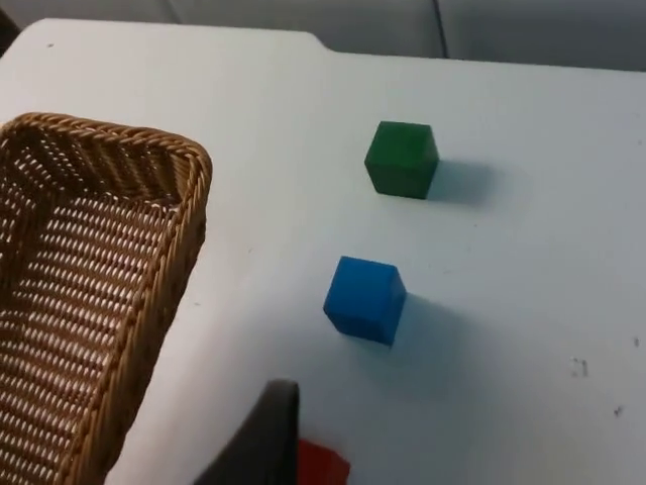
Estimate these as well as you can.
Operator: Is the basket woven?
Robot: Yes, the basket has a brown woven texture.
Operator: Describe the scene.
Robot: A white tabletop holds a brown woven basket on the left and a few colored blocks: a green one near the top, a blue one near the middle and a red one at the bottom. The red block is partly hidden by a dark, blurry shape at the bottom edge, likely part of the gripper. A grey surface runs along the top of the view behind the table.
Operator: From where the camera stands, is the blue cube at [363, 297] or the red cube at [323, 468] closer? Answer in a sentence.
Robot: The blue cube at [363, 297] and the red cube at [323, 468] differ in depth, and the closer of them is the red cube.
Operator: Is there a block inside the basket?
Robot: No, none is visible there.
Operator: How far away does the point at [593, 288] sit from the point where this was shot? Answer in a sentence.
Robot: The estimated depth of the point at [593, 288] from the camera is 486mm.
